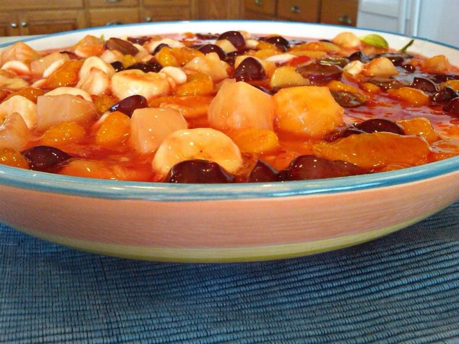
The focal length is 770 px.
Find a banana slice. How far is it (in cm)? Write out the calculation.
Pixel: (197, 149)
Edges: (156, 151), (238, 148)
Span in pixels = sqrt((238 - 156)^2 + (151 - 148)^2) = 82 px
True span ≈ 2.7 cm
Depth = focal length * true span / span in pixels = 770 * 2.7 / 82 = 25.4 cm
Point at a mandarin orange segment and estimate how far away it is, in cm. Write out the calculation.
Pixel: (376, 150)
Edges: (312, 149), (428, 150)
Span in pixels = sqrt((428 - 312)^2 + (150 - 149)^2) = 116 px
True span ≈ 4.0 cm
Depth = focal length * true span / span in pixels = 770 * 4.0 / 116 = 26.6 cm
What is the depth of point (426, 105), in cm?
34.5
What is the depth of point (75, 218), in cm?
21.4
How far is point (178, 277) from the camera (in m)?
0.254
